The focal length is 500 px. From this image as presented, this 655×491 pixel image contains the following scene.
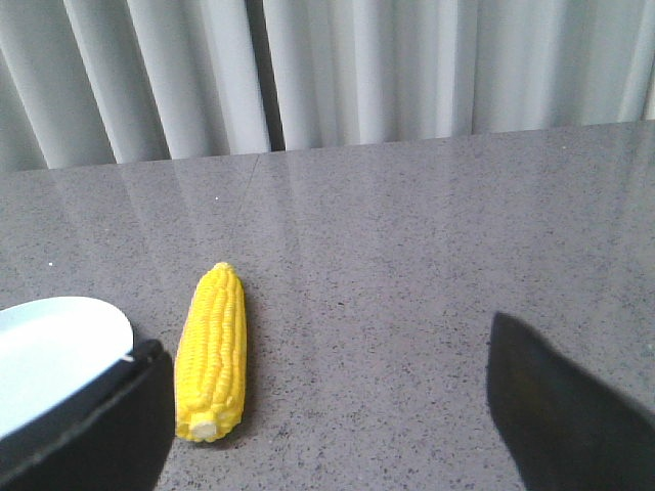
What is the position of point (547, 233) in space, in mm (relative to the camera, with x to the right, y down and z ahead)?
(222, 0, 506)

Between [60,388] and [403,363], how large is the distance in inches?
10.32

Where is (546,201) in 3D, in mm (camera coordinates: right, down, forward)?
(245, -36, 561)

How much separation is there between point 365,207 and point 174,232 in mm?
223

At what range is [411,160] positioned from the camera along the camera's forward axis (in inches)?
27.02

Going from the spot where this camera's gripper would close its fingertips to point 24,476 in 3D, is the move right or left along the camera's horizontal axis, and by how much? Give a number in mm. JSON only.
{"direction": "left", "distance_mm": 42}

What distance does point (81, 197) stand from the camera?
68.6cm

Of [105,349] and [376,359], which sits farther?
[105,349]

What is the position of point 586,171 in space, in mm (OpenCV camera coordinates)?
(315, -75, 610)

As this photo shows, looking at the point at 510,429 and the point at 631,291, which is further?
the point at 631,291

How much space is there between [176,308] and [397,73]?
459mm

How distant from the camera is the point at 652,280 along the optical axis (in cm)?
43.3

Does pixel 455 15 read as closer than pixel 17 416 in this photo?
No

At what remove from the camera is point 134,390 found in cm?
9.4

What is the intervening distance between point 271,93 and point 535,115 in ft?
1.259

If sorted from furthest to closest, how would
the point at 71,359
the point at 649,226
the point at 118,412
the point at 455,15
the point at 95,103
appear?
the point at 95,103 → the point at 455,15 → the point at 649,226 → the point at 71,359 → the point at 118,412

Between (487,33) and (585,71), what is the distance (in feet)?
0.513

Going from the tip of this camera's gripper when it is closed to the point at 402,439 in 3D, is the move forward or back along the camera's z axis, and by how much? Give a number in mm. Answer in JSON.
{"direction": "forward", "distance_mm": 211}

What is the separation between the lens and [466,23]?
0.664 meters

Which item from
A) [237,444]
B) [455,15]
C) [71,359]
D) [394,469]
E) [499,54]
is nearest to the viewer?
[394,469]

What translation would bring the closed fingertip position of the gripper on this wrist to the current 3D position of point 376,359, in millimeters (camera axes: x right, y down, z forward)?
(37, 65, 271)

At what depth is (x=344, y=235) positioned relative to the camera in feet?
1.778

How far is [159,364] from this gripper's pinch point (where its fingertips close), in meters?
0.039

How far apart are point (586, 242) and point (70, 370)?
1.552 feet

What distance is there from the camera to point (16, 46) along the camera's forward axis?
0.691 metres

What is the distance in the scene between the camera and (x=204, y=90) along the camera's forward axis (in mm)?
748

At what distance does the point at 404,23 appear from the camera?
0.680 metres
